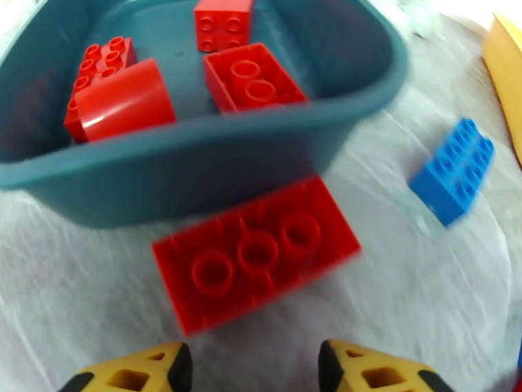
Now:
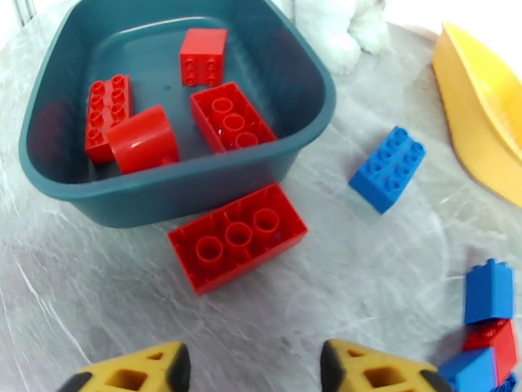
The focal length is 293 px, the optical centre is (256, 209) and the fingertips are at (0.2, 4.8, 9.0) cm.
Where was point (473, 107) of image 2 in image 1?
out of view
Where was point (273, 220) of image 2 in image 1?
[311, 231]
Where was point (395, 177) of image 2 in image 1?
[467, 180]
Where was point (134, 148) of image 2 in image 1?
[111, 114]
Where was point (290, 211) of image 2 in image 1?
[337, 218]
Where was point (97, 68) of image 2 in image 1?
[99, 36]
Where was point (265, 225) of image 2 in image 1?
[299, 238]
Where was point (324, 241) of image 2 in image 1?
[377, 263]
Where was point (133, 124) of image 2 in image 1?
[114, 82]
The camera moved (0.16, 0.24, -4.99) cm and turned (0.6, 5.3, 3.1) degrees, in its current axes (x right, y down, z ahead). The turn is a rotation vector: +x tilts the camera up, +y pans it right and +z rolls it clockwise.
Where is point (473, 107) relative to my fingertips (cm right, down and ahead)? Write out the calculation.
Same point in image 1: out of view, so can't triangulate
Estimated depth ≈ 17.8 cm
Right of the camera ≈ 18.2 cm
Down from the camera ≈ -8.6 cm
From the fingertips = (right, down, depth) - fingertips = (18.2, -8.6, 17.8) - (0.2, 4.8, 9.0) = (18.0, -13.4, 8.8) cm
Between the fingers? no
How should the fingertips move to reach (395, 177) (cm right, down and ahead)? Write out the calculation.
Same point in image 1: (467, 180)
Lens distortion: too large to triangulate
Estimated depth ≈ 17.2 cm
Right of the camera ≈ 9.0 cm
Down from the camera ≈ -2.1 cm
From the fingertips = (right, down, depth) - fingertips = (9.0, -2.1, 17.2) - (0.2, 4.8, 9.0) = (8.8, -6.9, 8.2) cm
Between the fingers? no
